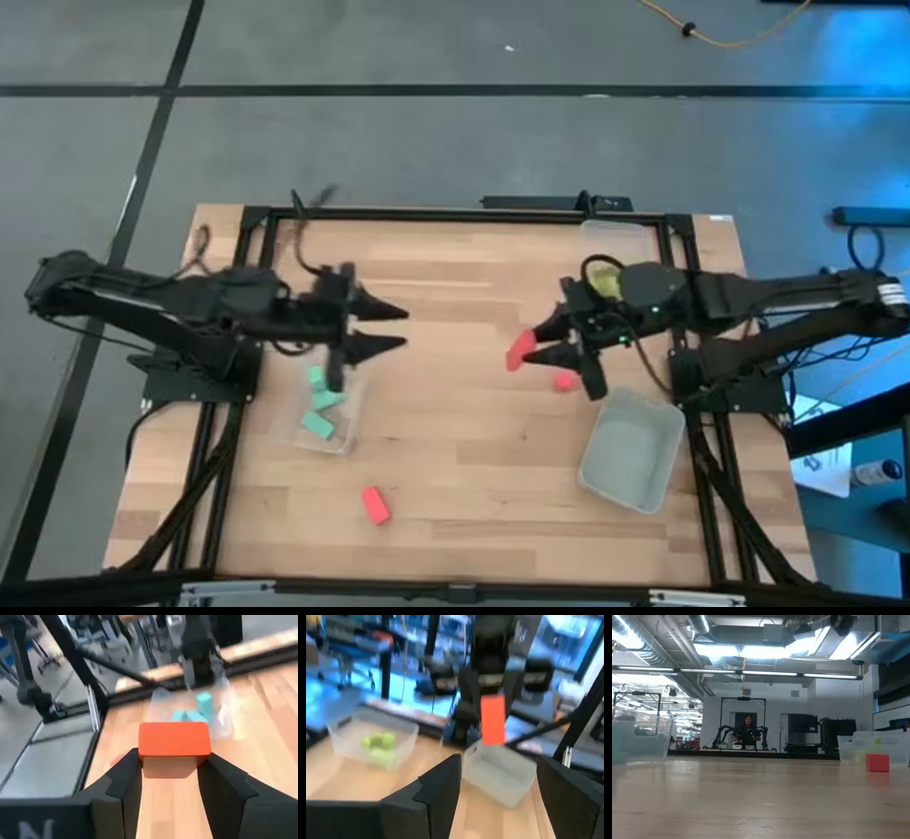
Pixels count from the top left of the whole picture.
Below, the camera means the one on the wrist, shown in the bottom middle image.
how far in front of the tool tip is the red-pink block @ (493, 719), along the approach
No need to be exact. Around 16 cm forward.
